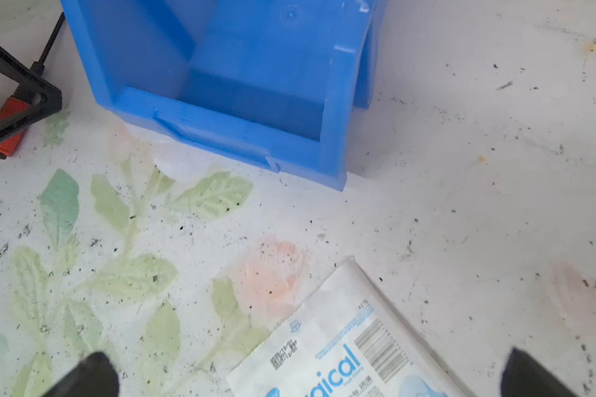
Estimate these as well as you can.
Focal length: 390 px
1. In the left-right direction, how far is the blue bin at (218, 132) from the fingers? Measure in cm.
4.7cm to the left.
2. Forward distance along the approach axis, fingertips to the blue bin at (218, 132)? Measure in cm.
13.9cm.
